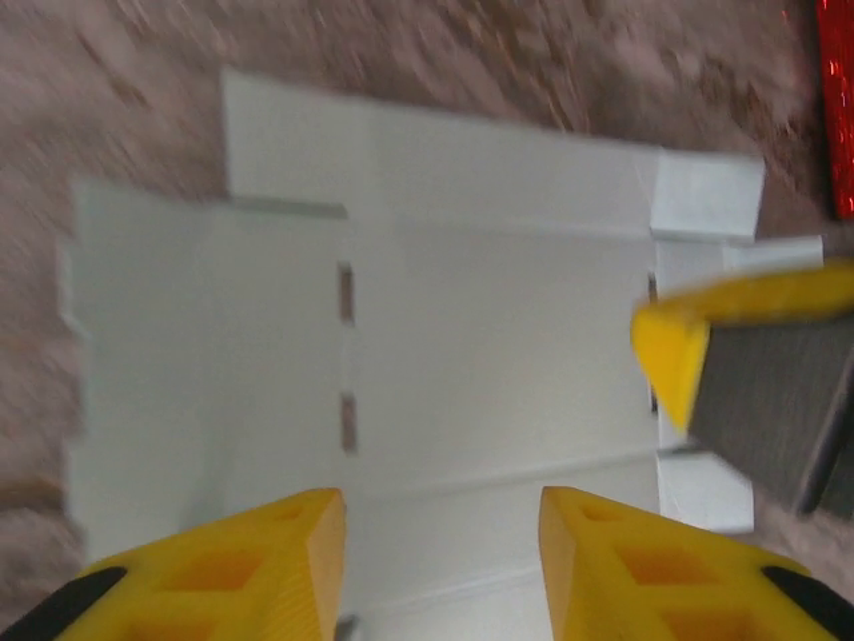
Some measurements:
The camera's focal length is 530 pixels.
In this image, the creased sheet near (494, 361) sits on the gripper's right.
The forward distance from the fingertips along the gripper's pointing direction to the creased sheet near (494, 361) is 0.11 meters.
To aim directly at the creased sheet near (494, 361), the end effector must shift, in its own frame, down.
